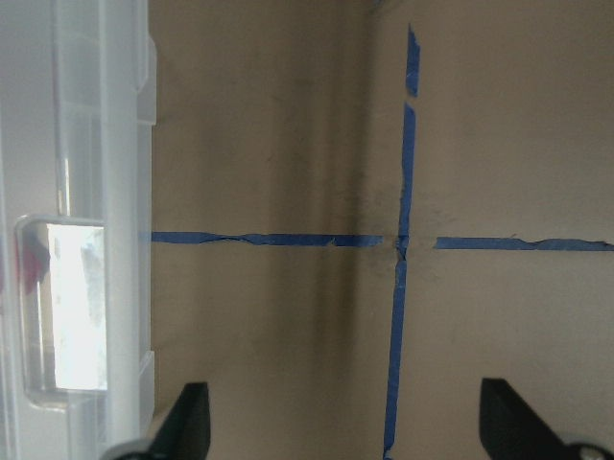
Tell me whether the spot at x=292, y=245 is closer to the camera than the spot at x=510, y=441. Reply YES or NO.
NO
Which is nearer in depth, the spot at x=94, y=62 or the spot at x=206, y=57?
The spot at x=94, y=62
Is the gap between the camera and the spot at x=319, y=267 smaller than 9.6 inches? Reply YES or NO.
NO
